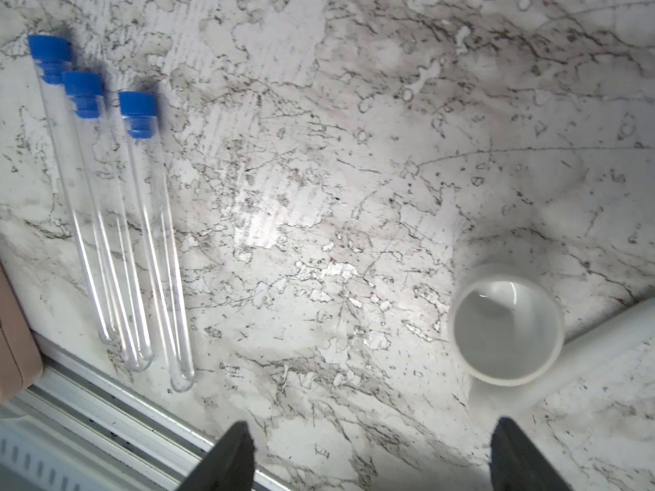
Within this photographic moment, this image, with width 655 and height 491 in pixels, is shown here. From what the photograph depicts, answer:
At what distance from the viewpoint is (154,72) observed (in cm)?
19.2

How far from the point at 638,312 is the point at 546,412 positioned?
0.220 feet

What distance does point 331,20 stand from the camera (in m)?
0.16

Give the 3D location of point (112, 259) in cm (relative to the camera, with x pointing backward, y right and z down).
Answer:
(-23.2, -12.5, 0.7)

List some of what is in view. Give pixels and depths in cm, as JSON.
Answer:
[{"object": "white pestle", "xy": [610, 341], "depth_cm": 15.1}, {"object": "white mortar bowl", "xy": [507, 338], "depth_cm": 16.3}]

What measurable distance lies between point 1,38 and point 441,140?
23.8 cm

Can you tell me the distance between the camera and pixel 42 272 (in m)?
0.25

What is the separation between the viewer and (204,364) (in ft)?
0.77

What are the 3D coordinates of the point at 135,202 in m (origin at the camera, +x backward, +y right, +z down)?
(-0.215, -0.104, -0.023)

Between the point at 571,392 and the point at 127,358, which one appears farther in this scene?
the point at 127,358

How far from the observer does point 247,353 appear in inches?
8.79

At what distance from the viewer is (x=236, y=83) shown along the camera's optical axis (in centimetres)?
18.1

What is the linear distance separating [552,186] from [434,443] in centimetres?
14.5

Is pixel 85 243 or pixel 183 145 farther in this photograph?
pixel 85 243

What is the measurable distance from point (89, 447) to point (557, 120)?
13.93 inches

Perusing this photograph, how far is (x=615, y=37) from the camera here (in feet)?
0.43

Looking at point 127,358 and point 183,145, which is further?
point 127,358

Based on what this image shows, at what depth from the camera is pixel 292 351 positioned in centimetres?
21.4
